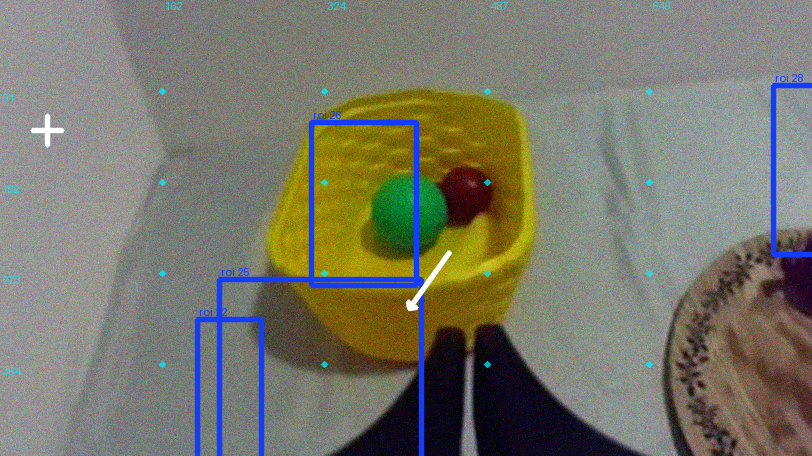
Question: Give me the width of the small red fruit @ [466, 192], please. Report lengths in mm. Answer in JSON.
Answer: {"value_mm": 47}

